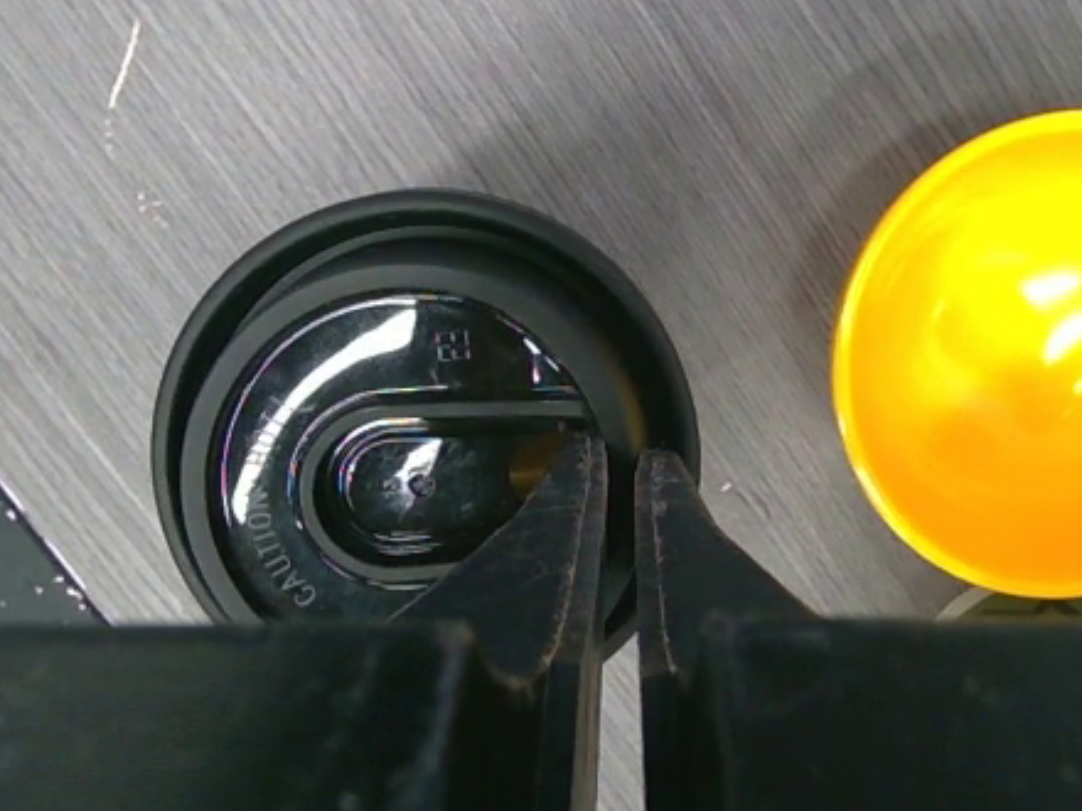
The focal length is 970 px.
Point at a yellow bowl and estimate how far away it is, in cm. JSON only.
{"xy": [1073, 364], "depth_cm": 25.2}
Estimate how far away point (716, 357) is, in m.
0.272
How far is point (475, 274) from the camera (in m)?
0.141
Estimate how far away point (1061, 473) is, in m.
0.247
